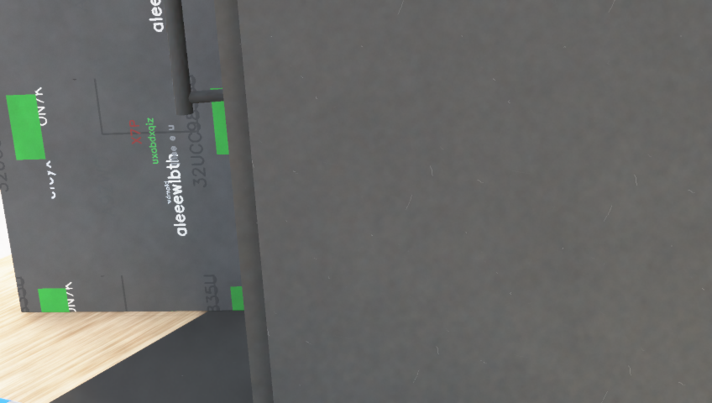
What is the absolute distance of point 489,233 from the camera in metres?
0.479

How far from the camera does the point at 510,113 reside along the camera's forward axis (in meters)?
0.458

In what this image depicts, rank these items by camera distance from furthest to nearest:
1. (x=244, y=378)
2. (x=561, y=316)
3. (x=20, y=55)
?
(x=20, y=55) → (x=244, y=378) → (x=561, y=316)

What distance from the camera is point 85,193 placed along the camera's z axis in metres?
0.811

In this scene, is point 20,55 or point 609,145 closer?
point 609,145

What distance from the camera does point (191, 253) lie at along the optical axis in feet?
2.682

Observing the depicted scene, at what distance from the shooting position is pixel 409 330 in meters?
0.511

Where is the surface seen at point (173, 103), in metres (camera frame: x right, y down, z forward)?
(-0.142, -0.076, 0.779)

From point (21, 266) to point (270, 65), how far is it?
1.435 ft

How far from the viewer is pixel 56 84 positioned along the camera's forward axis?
0.784 meters

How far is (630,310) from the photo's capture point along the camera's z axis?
468 millimetres

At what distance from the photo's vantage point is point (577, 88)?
0.444 meters

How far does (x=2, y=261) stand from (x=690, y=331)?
2.362ft

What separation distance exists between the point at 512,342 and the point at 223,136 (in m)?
0.362

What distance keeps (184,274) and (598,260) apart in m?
0.441

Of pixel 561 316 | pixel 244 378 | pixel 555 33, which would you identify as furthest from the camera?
pixel 244 378

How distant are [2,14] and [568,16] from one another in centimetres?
50.0

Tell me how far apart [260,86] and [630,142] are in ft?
0.588

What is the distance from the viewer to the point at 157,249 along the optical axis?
32.27 inches

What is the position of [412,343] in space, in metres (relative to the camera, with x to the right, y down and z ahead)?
(0.029, 0.073, 0.512)

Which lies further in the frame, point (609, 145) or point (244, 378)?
point (244, 378)

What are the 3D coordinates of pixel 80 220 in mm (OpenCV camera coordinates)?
(-225, 15, 819)
